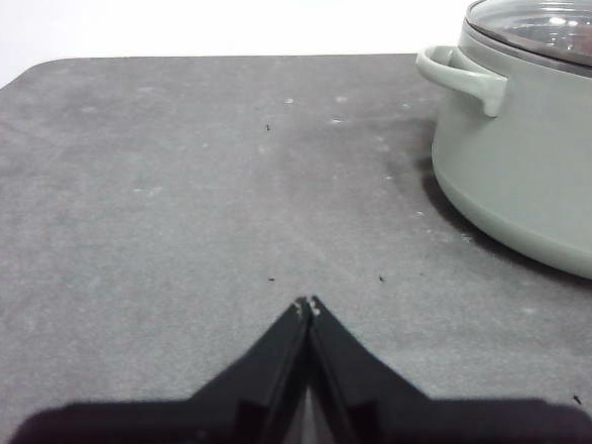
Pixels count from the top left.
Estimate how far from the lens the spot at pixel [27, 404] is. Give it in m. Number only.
0.237
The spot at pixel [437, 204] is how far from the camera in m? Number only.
0.384
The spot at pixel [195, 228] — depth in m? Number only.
0.359
